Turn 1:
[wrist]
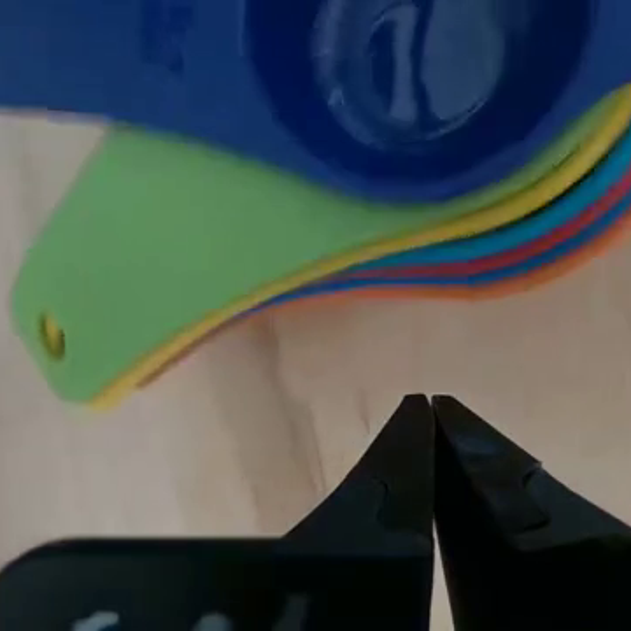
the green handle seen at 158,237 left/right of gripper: left
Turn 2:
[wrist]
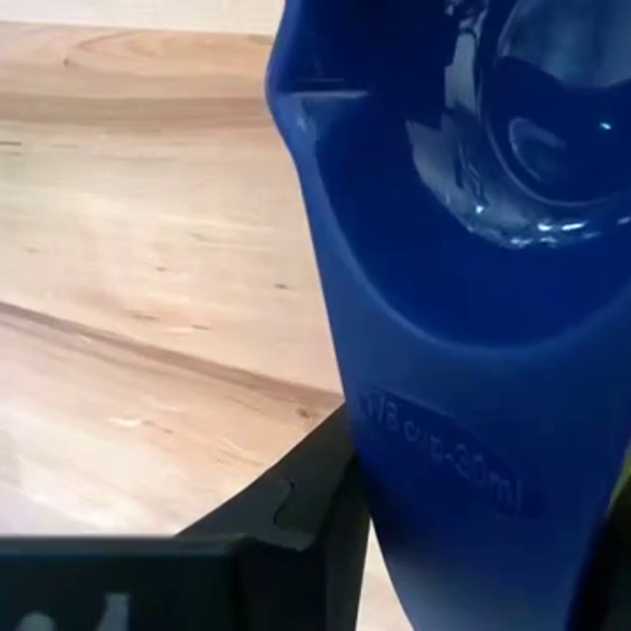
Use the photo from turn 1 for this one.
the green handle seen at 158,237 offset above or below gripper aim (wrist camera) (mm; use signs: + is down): -34
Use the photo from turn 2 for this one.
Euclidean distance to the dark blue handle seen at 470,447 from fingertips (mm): 40
